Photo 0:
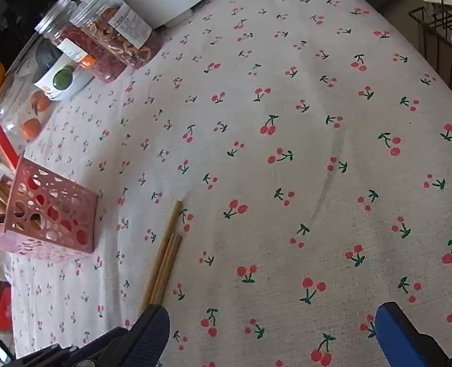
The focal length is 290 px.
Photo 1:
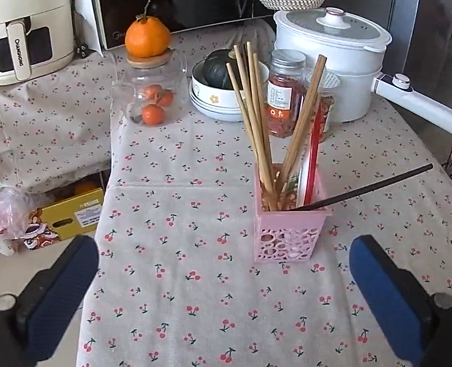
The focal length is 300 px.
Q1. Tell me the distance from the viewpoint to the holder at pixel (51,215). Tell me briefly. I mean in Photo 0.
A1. The holder at pixel (51,215) sits about 23 cm away.

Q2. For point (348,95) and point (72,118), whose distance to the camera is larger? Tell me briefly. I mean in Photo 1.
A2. It would be point (72,118).

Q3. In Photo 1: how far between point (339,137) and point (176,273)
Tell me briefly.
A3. ~38 cm

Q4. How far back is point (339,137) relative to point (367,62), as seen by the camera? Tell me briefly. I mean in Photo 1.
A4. 9 cm behind.

